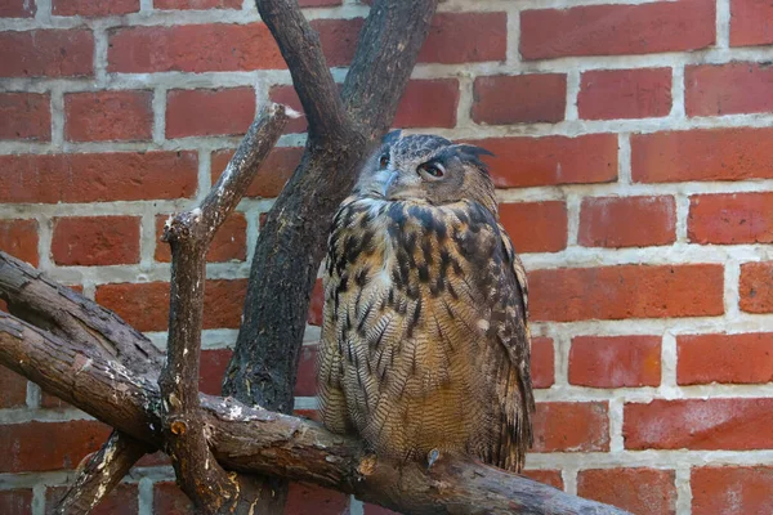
The owl perched on branch at pixel (x=427, y=312) measures 0.8 feet across.
The depth at the owl perched on branch at pixel (x=427, y=312) is 5.4 feet.
The thick tree branch at pixel (x=190, y=321) has a depth from the camera of 4.7 feet.
Straight-line distance, the owl perched on branch at pixel (x=427, y=312) to the red brick at pixel (x=626, y=292): 1.3 feet.
